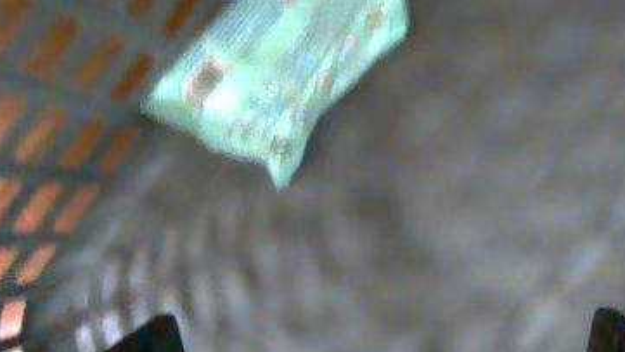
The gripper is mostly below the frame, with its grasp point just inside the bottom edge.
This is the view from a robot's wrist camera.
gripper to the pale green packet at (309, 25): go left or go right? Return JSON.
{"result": "left"}

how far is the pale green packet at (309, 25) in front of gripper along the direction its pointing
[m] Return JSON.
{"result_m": 0.180}

